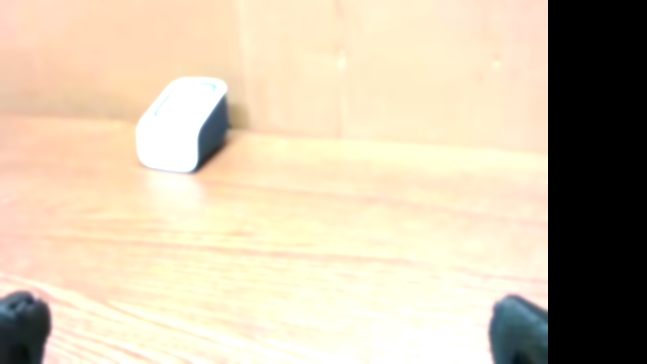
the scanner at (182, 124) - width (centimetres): 12.6
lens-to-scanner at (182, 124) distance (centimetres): 57.6
